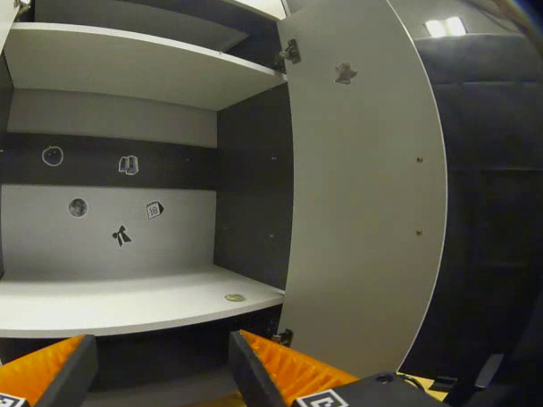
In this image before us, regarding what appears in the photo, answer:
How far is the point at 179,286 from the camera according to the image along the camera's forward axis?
0.492 meters

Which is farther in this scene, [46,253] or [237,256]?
[237,256]

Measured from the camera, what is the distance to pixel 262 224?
0.573 metres

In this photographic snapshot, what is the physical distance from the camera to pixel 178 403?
1.129ft

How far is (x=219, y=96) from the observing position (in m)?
0.600

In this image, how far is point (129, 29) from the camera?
0.487 metres

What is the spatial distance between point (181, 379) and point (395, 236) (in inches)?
17.61

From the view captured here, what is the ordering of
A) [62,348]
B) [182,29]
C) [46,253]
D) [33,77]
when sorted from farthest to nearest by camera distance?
[182,29], [46,253], [33,77], [62,348]

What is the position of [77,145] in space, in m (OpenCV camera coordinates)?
(-0.380, -0.138, 0.465)

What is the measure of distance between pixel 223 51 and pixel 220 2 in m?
0.238

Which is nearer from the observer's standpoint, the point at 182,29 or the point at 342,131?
the point at 342,131

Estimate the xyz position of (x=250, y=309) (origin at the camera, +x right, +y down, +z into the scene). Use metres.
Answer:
(-0.024, 0.197, 0.448)

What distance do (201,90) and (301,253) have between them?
0.418m

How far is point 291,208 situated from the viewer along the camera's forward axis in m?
0.516

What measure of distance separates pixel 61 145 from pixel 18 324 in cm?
40.7

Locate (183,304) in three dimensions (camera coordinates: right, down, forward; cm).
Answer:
(-12.8, 18.2, 40.7)

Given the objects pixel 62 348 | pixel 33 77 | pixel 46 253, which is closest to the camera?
pixel 62 348

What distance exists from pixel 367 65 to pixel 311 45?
0.446 feet

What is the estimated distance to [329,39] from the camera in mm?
424

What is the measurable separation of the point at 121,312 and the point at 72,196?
300 millimetres

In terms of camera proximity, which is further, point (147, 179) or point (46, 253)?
point (147, 179)

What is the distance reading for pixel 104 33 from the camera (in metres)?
0.290

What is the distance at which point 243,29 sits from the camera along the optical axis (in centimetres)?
54.9
